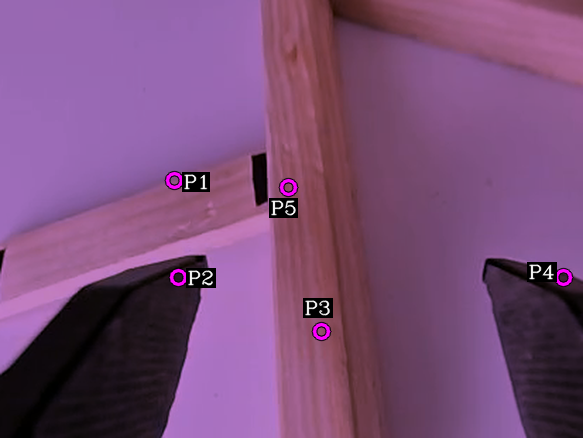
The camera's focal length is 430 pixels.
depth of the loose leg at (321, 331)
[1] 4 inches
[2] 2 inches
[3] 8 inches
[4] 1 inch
[1]
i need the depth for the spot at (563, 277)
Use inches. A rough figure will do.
3 inches
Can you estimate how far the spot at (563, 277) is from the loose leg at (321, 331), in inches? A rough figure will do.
2 inches
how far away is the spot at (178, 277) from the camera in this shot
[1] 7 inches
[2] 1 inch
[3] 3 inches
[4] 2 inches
[3]
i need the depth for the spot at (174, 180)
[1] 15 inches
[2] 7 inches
[2]
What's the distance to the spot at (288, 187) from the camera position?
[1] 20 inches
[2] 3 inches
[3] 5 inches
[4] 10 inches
[3]
